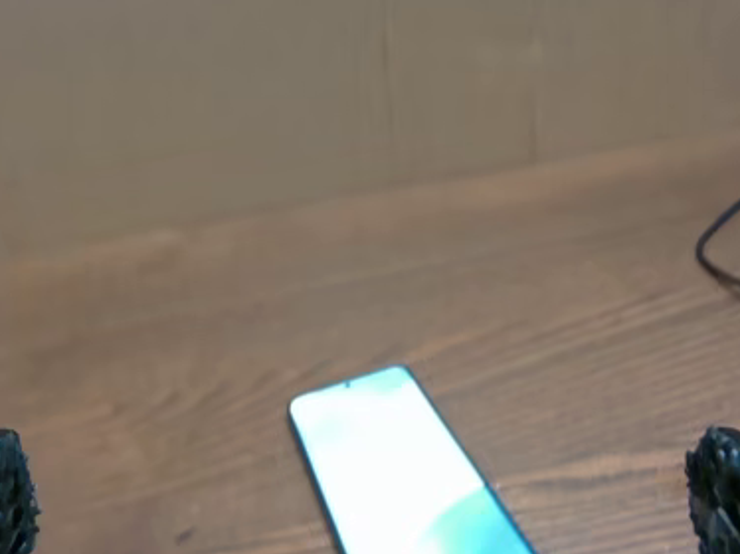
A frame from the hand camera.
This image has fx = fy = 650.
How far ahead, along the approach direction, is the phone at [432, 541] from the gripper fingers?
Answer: 11.9 cm
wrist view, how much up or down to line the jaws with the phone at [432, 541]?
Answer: 16.6 cm down
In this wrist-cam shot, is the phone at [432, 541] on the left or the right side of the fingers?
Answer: right
